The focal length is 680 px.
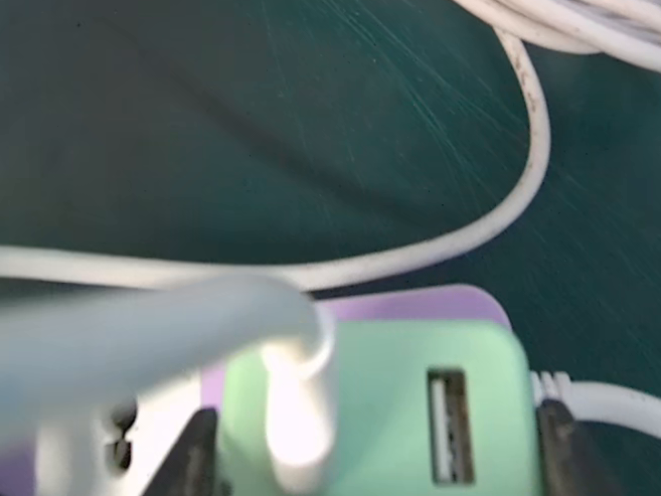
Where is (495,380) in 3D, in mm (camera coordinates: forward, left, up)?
(92, -22, -15)

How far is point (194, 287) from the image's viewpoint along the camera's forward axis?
70 mm

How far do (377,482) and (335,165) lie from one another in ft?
0.334

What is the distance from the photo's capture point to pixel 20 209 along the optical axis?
0.192 m

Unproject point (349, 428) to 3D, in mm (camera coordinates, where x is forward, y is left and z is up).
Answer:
(92, -3, -19)

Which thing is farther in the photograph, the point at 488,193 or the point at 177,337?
the point at 488,193

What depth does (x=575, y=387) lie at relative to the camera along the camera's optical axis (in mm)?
162

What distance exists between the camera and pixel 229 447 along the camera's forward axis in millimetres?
92

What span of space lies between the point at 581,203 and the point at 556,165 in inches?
0.42

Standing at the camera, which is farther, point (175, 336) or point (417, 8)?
point (417, 8)

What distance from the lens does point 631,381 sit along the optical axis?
16.7cm

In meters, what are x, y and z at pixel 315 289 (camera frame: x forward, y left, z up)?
(0.176, 0.003, -0.008)

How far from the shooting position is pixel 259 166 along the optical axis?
0.184 m

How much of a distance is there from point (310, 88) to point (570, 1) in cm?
7.3

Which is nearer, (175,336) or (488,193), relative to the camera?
(175,336)

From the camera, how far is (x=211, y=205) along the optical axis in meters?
0.185

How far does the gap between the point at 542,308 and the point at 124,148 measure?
11.7 cm

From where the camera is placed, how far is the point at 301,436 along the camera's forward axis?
0.281 feet

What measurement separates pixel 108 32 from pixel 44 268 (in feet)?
0.210

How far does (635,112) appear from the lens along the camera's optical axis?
17.1 centimetres

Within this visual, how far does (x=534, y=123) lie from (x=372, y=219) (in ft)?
0.157
